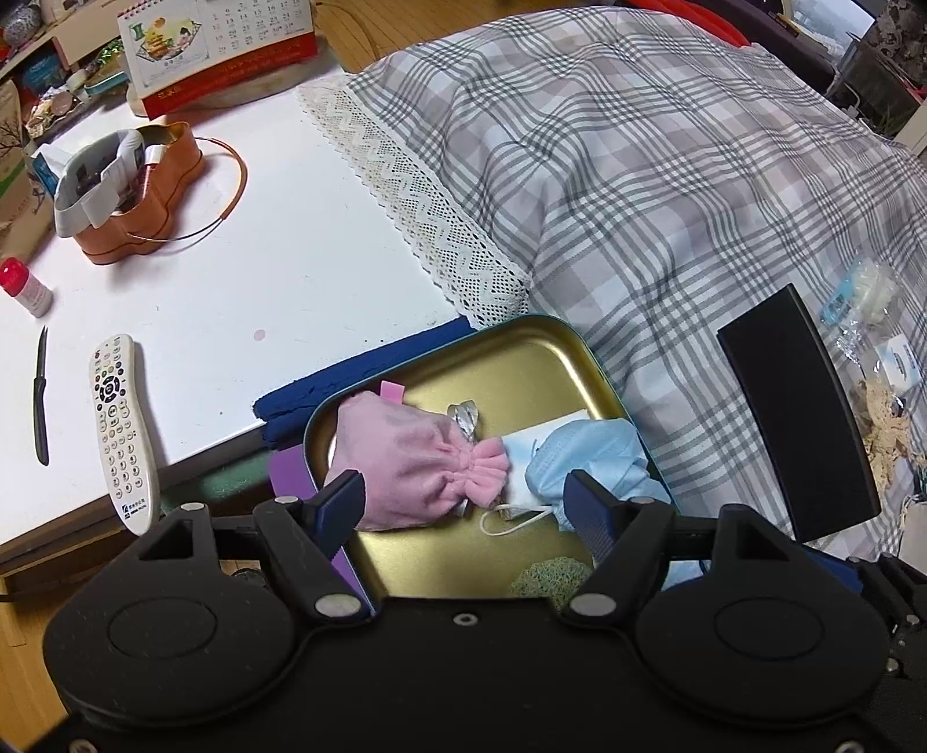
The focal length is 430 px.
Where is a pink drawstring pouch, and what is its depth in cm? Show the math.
Position in the image: (416, 461)
Endpoints: (334, 451), (494, 501)
Apparent span = √((494 − 334)² + (501 − 451)²) = 168 px
Real span ≈ 9.4 cm
Distance from the camera = focal length × real span / apparent span = 430 × 9.4 / 168 = 24.1 cm
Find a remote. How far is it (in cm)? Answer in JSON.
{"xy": [130, 471], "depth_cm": 24.4}
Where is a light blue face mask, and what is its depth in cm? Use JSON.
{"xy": [606, 450], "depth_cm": 23.1}
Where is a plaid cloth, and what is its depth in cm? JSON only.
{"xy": [661, 176], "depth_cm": 30.2}
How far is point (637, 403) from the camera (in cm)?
27.1
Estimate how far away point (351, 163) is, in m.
0.40
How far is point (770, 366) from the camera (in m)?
0.23
